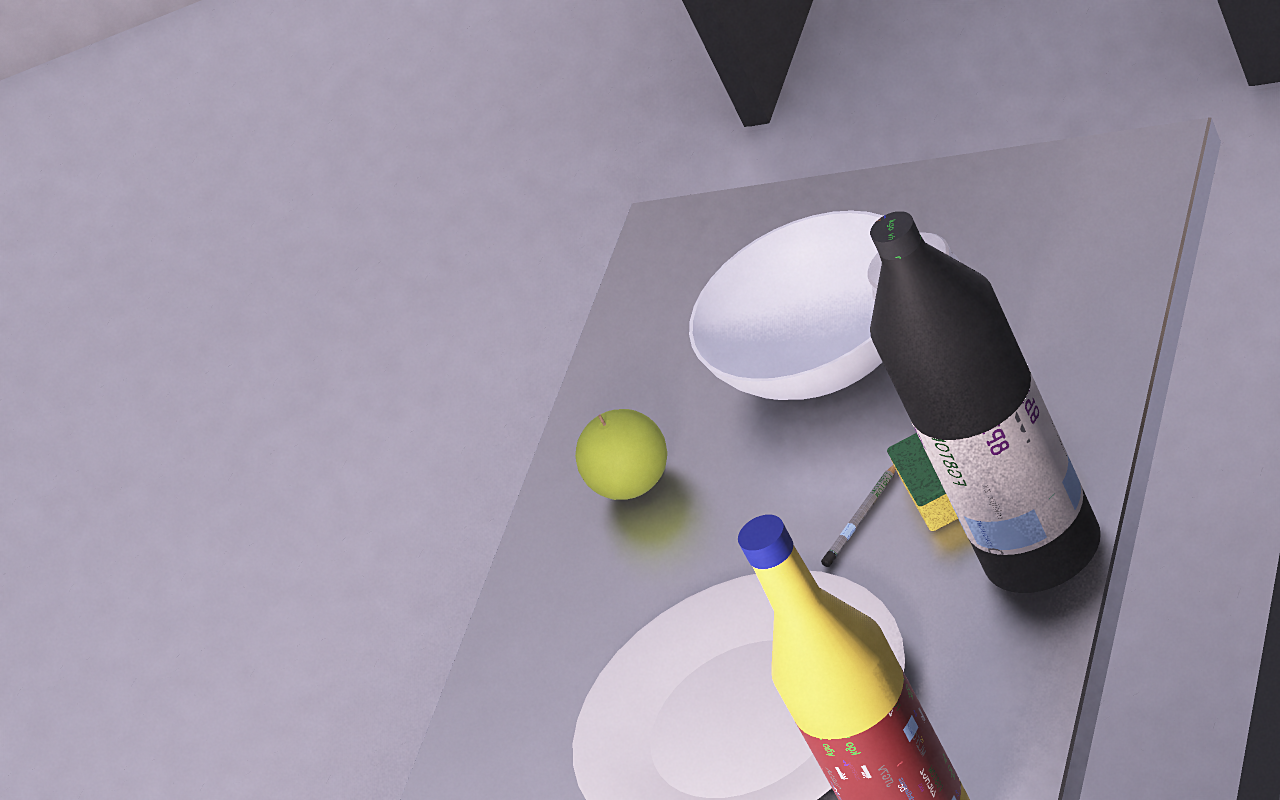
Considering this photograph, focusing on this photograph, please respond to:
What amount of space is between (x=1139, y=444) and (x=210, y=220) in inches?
84.79

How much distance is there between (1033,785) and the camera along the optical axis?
2.194 m

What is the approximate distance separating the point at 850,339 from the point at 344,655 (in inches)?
44.07

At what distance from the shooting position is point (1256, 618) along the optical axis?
3.068 m

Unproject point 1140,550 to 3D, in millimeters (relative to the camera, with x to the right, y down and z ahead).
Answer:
(483, 145, 3194)

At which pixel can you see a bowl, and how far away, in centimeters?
[792, 310], 265.2 centimeters

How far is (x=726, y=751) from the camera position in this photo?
2.328 meters

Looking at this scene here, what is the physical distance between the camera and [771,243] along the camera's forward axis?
2651 mm

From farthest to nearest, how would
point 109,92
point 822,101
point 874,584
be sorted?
point 109,92 > point 822,101 > point 874,584

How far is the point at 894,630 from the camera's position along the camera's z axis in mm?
2323

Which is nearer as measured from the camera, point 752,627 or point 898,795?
point 898,795

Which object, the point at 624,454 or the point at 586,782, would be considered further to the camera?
the point at 624,454

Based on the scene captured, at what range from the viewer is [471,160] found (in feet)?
13.697

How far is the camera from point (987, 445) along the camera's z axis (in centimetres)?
223.6

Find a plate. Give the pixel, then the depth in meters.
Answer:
[705, 704], 2.371 meters

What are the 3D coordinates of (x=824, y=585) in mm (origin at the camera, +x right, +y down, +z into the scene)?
(133, 134, 2390)

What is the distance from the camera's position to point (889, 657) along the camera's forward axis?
2079 mm

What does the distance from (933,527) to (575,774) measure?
12.51 inches

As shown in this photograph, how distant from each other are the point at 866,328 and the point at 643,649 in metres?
0.352
